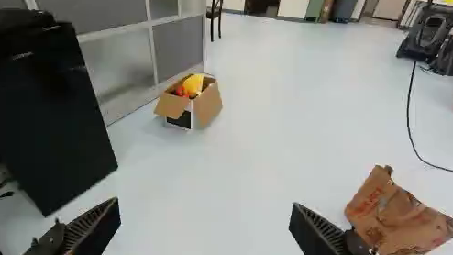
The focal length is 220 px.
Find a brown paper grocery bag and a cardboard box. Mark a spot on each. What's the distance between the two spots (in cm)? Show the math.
Brown paper grocery bag: at (391, 219), depth ≈ 95.3 cm
Cardboard box: at (182, 112), depth ≈ 166.1 cm
Gap across the image ≈ 117.1 cm
Depth gap = 166.1 - 95.3 = 70.8 cm
Total distance = √(gap across the image² + depth gap²) = √(117.1² + 70.8²) = 136.8 cm
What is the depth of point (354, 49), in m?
3.83
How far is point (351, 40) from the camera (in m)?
4.29
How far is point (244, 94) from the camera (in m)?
2.33
